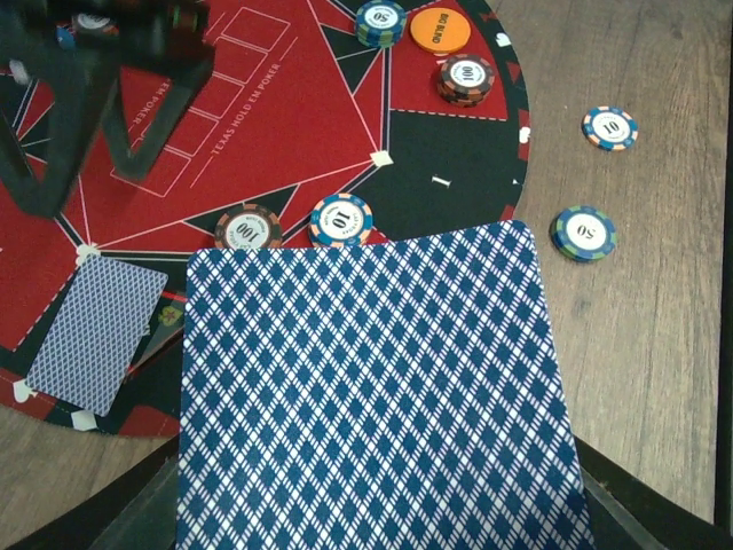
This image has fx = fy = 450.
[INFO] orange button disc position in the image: <442, 31>
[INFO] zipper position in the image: zipper not visible
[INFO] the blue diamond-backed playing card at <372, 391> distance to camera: 0.070 m
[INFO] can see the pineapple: no
